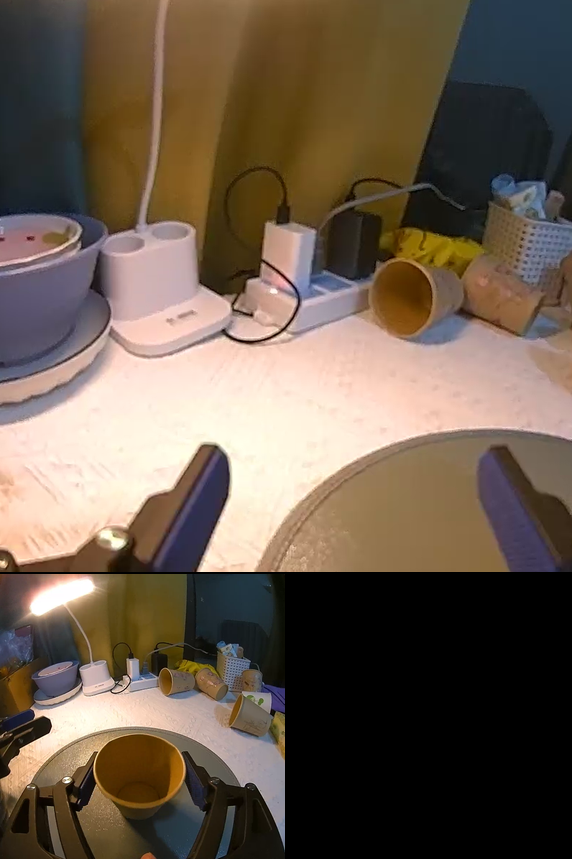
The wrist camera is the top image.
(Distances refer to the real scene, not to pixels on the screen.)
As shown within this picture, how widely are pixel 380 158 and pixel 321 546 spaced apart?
379 millimetres

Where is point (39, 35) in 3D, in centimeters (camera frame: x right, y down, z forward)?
(-20.3, -20.5, 27.2)

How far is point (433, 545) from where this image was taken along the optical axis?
0.588 ft

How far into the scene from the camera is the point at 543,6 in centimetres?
71.1

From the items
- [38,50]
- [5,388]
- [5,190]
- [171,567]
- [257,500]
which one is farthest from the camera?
[5,190]

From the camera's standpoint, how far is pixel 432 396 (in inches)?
12.32

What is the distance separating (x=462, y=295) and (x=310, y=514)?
30.3 centimetres

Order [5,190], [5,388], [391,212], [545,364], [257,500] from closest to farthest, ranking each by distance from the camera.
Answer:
[257,500] < [5,388] < [5,190] < [545,364] < [391,212]

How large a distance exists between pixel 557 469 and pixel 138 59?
1.387 feet

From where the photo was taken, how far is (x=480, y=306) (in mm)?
433

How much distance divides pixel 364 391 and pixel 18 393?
0.244 metres

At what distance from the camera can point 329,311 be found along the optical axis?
0.411 m

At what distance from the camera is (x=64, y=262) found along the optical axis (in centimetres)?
25.7

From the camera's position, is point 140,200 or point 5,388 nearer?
point 5,388

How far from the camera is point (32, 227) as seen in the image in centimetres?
33.0

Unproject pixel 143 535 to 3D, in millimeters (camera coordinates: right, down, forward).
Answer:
(-31, 49, 77)

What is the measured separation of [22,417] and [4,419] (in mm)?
13

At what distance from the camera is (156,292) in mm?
362

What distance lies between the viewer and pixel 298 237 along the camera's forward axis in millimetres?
386

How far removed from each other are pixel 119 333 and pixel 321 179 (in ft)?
0.786

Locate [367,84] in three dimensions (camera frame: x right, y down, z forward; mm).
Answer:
(73, -199, 398)

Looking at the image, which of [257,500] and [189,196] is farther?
[189,196]

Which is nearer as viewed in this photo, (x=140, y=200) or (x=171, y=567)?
(x=171, y=567)
